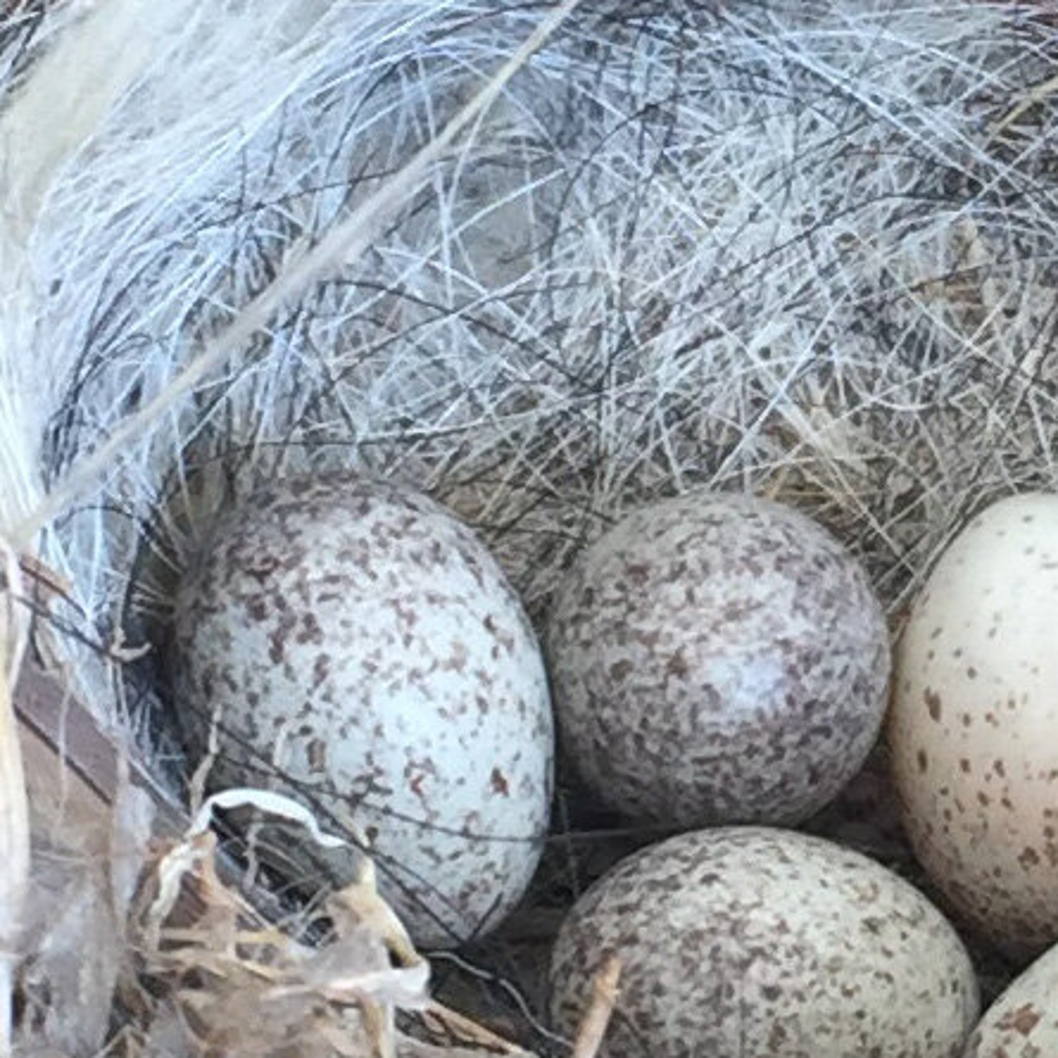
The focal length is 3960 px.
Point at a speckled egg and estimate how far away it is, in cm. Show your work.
Position in the image: (376, 685)
Endpoints: (248, 500), (519, 899)
Apparent size = sqrt((519 - 248)^2 + (899 - 500)^2) = 482 px
Real size: about 2.1 cm
Distance = focal length * real size / apparent size = 3960 * 2.1 / 482 = 17.3 cm
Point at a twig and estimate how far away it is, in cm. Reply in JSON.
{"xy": [590, 1037], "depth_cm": 14.4}
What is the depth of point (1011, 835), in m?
0.18
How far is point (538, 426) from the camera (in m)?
0.20
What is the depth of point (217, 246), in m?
0.19
